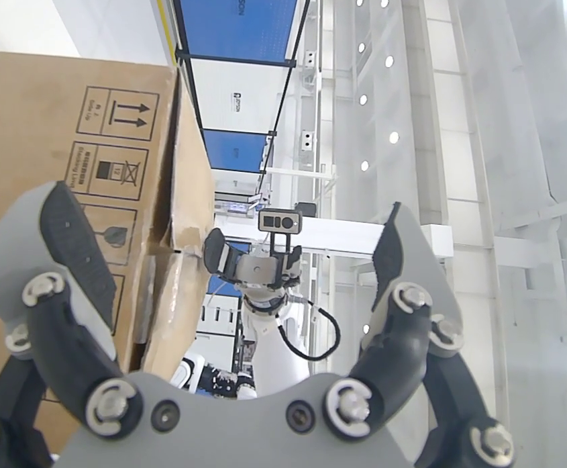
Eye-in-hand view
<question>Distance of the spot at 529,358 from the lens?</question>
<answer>about 540.6 centimetres</answer>
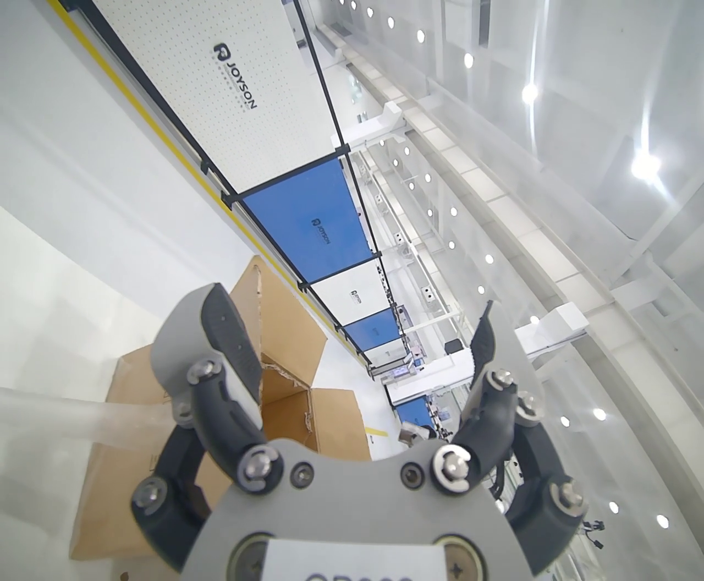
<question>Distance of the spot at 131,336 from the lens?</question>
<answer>about 38.9 centimetres</answer>
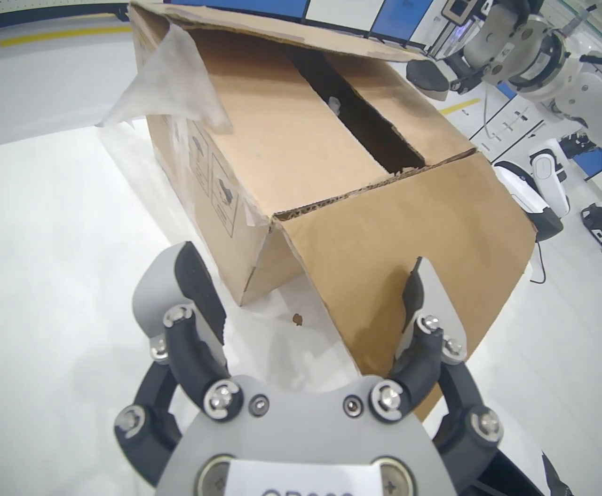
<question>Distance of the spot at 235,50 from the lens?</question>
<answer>about 16.4 centimetres</answer>
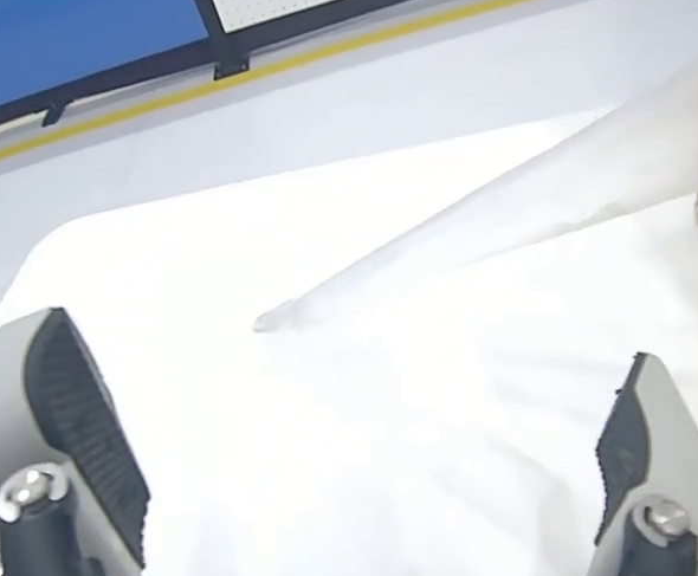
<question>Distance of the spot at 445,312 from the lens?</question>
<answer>about 23.9 centimetres</answer>
